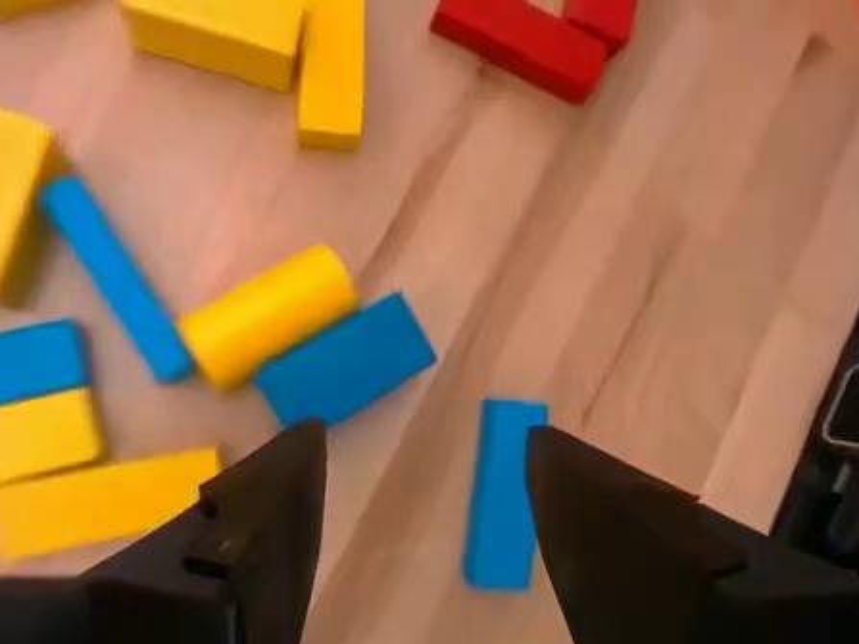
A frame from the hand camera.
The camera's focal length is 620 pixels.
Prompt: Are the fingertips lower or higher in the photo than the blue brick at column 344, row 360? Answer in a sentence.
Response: In the photo, the fingertips appear lower than the blue brick at column 344, row 360.

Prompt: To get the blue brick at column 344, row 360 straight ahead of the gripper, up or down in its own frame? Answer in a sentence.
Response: In gripper coordinates, pointing straight at the blue brick at column 344, row 360 requires the gripper to move down.

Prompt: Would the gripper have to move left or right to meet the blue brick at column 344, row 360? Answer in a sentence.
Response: With the gripper as reference, the blue brick at column 344, row 360 sits to the left.

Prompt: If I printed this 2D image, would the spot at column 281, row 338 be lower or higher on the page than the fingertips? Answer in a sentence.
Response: The spot at column 281, row 338 is higher in the 2D image.

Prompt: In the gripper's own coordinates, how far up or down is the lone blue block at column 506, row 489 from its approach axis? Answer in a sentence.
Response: In the tool frame, the vertical correction needed to align with the lone blue block at column 506, row 489 is 8.1 cm down.

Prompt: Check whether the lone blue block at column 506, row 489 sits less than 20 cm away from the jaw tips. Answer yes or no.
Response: yes

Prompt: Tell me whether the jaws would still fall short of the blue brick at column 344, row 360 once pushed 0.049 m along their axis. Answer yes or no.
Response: yes

